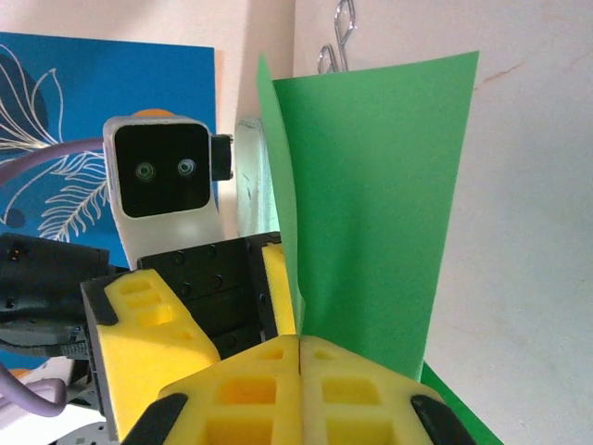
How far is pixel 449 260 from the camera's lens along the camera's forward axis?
10.21 inches

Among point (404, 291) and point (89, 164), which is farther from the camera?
point (89, 164)

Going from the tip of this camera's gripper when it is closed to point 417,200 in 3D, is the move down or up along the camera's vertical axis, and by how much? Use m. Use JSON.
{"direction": "up", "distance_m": 0.040}

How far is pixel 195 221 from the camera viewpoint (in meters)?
0.181

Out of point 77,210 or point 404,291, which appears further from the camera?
point 77,210

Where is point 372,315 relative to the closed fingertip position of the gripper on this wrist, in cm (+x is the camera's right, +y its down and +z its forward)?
(2.3, -0.5, 1.8)

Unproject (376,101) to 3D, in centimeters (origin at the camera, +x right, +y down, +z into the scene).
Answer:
(2.3, -3.4, 10.3)

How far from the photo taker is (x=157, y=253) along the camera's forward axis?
0.572 feet

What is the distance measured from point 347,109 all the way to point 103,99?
627mm

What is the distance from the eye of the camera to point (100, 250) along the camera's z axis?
0.228m

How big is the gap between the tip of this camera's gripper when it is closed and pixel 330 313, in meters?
0.025

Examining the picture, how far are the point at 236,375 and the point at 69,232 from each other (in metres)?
0.688

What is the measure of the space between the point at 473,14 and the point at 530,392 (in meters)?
0.226

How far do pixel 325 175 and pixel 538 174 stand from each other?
141 millimetres

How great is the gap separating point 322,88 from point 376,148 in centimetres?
2.4

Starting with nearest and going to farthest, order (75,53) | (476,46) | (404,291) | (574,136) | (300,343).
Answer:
(300,343) → (404,291) → (574,136) → (476,46) → (75,53)

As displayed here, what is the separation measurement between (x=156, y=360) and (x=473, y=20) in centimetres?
25.6

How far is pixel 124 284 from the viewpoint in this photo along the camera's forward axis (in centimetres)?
12.9

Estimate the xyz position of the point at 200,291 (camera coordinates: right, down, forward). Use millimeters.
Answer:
(-44, 32, 171)

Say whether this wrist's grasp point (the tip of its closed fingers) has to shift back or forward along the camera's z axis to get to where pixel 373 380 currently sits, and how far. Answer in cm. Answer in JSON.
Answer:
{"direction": "back", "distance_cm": 2.5}

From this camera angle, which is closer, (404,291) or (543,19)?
(404,291)

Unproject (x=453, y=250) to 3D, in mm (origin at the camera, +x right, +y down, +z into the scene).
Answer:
(111, 20, 254)

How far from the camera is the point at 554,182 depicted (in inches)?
7.08

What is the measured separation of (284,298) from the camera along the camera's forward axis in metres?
0.158

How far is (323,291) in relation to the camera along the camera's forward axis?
0.116 metres

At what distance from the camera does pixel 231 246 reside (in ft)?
0.591

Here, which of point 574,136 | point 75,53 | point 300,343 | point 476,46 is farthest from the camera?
point 75,53
